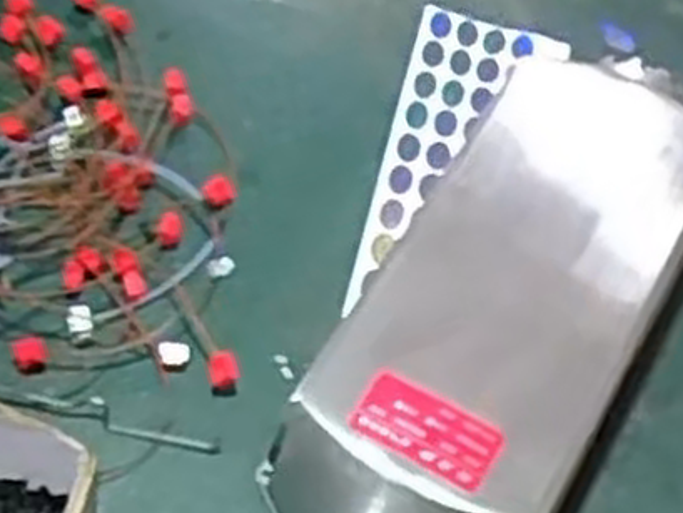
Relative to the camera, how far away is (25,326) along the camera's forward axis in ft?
2.349

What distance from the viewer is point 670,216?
2.386 feet

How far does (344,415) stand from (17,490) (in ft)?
0.515

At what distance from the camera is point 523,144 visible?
0.747m

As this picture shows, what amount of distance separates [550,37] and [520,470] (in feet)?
1.199

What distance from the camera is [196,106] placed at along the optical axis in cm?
82.0

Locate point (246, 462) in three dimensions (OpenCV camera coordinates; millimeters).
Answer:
(-49, 105, 678)

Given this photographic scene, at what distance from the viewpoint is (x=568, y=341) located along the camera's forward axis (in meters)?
0.670

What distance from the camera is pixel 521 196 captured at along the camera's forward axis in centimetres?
71.9

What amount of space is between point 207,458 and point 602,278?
222 mm

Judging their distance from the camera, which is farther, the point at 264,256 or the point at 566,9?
the point at 566,9

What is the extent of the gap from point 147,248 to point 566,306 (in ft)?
0.763

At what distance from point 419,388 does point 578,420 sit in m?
0.080

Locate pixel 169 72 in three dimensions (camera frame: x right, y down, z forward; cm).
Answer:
(-10.6, -11.3, 82.6)

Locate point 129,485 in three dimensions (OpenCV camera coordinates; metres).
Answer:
(-0.107, 0.115, 0.664)

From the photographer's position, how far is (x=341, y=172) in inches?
31.55

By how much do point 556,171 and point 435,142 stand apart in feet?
0.363

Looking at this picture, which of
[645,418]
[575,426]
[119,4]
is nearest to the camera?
[575,426]

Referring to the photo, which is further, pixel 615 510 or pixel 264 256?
pixel 264 256

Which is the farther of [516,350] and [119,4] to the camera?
[119,4]

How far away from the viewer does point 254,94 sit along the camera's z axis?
32.92 inches

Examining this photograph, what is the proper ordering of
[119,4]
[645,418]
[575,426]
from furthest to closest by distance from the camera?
[119,4] → [645,418] → [575,426]

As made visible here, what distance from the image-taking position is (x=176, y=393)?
698 millimetres
